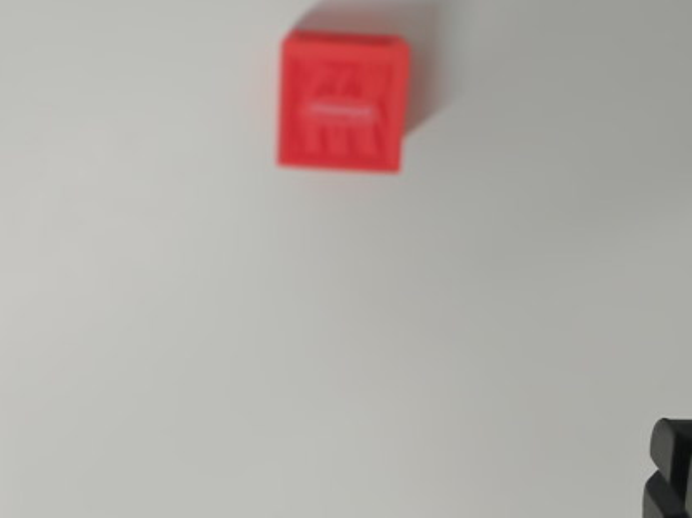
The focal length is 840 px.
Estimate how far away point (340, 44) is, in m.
0.355
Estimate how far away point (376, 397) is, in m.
0.449
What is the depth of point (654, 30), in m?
0.392
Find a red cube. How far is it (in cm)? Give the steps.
Location: (342, 79)
Edge pixels: (340, 169), (347, 36)
Apparent size = √((347 − 340)² + (169 − 36)²) = 133 px
True size ≈ 5.6 cm
Distance from the camera = focal length × true size ÷ apparent size = 840 × 5.6 ÷ 133 = 35.4 cm
